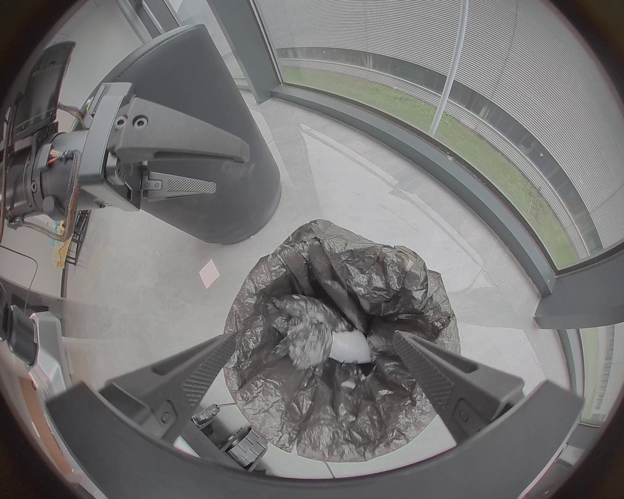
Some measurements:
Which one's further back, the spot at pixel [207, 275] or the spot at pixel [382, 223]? The spot at pixel [207, 275]
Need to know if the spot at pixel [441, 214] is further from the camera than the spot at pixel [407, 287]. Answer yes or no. Yes
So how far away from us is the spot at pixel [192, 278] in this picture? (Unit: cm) 45.1 cm
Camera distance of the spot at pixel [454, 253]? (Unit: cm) 31.5 cm
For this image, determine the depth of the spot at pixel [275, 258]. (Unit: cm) 16.3 cm
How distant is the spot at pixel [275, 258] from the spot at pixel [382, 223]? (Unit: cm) 29.9 cm
